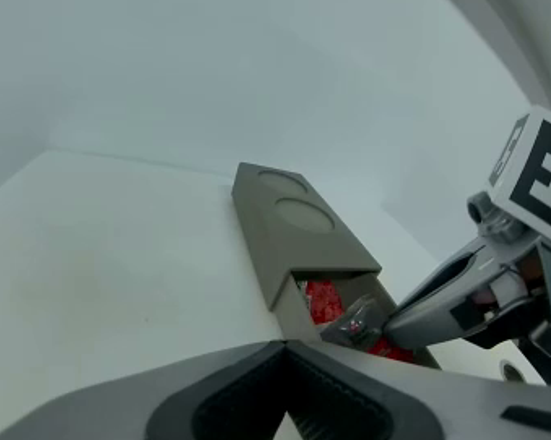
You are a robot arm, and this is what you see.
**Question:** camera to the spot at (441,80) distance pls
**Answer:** Roughly 19.3 inches from the viewpoint.

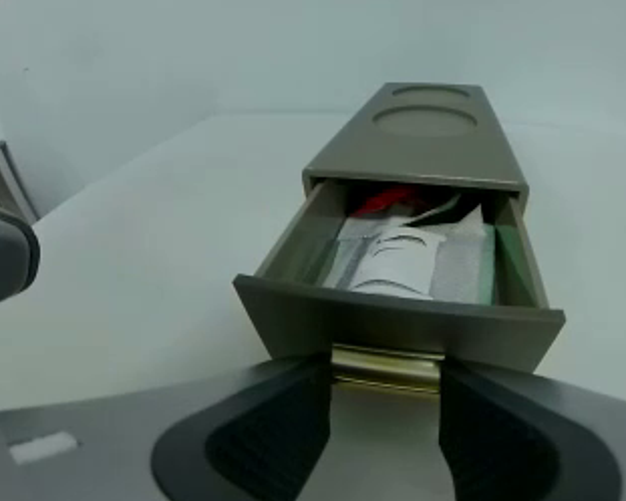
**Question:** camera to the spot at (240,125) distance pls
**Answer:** Roughly 18.9 inches from the viewpoint.

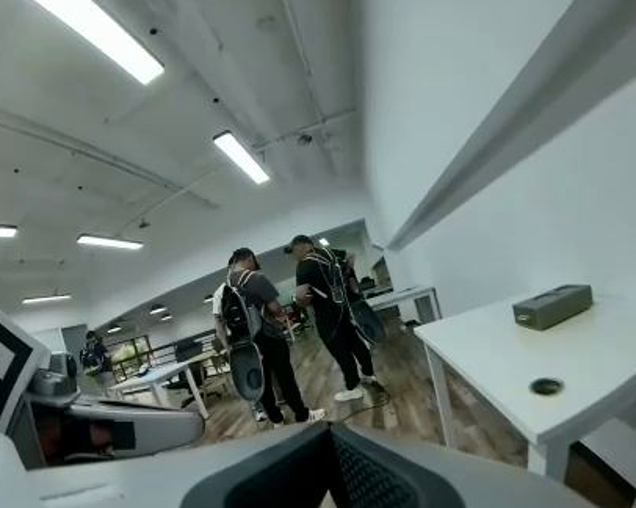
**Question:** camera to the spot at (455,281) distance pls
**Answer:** Roughly 73.4 inches from the viewpoint.

